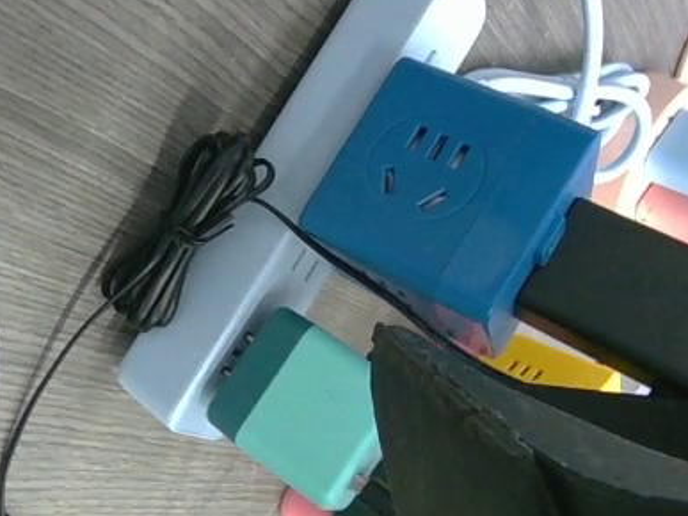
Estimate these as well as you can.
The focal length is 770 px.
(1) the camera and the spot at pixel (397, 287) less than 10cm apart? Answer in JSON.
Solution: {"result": false}
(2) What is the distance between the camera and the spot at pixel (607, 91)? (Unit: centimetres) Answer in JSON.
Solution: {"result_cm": 40.5}
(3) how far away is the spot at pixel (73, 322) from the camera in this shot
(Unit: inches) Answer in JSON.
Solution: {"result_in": 8.8}
